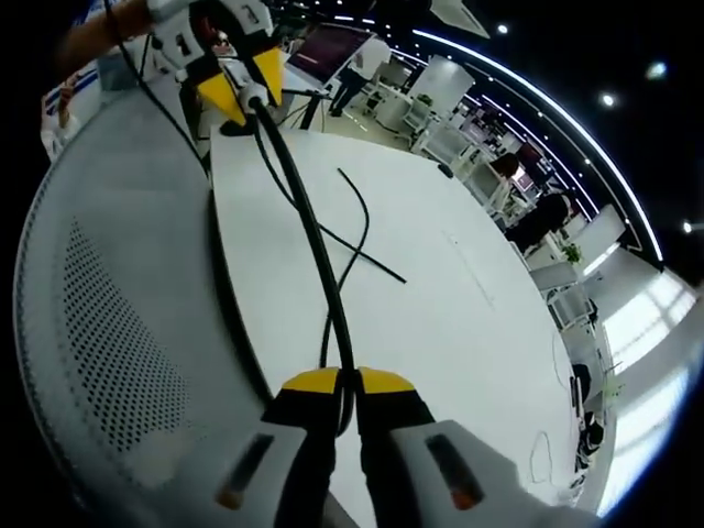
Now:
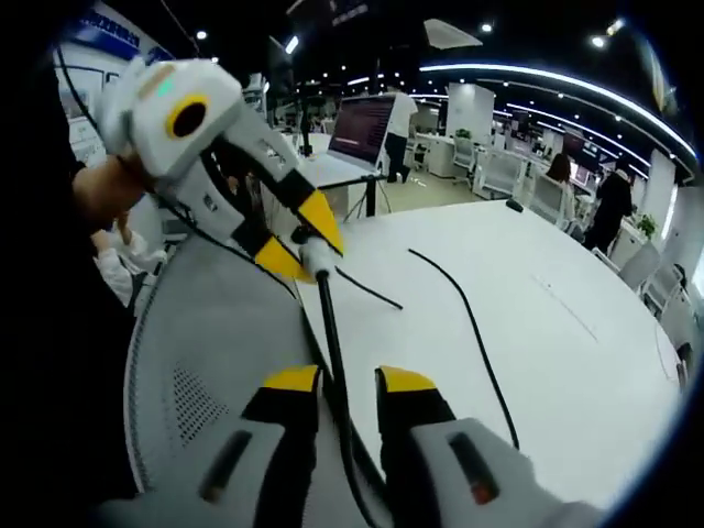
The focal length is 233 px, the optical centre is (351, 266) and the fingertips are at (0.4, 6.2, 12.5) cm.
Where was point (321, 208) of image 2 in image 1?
[272, 62]
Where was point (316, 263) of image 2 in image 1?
[252, 92]
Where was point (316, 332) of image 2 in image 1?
[220, 223]
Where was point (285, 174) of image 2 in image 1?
[254, 31]
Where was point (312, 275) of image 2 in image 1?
[246, 103]
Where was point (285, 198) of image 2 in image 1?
[244, 51]
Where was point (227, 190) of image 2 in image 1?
[199, 30]
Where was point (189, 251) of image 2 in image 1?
[125, 105]
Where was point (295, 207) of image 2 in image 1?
[250, 57]
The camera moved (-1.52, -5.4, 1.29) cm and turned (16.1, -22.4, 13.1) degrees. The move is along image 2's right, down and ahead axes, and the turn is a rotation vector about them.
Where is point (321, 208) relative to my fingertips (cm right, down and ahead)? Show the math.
Same point in image 1: (272, 62)
Lens distortion: too large to triangulate
Estimated depth ≈ 15.5 cm
Right of the camera ≈ -2.1 cm
Down from the camera ≈ -4.0 cm
Offset = (right, down, depth) - fingertips = (-2.1, -4.0, 15.5) - (0.4, 6.2, 12.5) = (-2.5, -10.2, 3.0) cm
Between the fingers? no
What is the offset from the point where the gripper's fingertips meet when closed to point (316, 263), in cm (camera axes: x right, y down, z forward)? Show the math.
Same point in image 1: (252, 92)
Lens distortion: too large to triangulate
Estimated depth ≈ 14.4 cm
Right of the camera = (x - centre x) × depth / focal length = (316 - 351) × 14.4 / 233 = -2.2 cm
Down from the camera = (y - centre y) × depth / focal length = (263 - 266) × 14.4 / 233 = -0.2 cm
Offset = (right, down, depth) - fingertips = (-2.2, -0.2, 14.4) - (0.4, 6.2, 12.5) = (-2.6, -6.4, 1.9) cm
Between the fingers? no
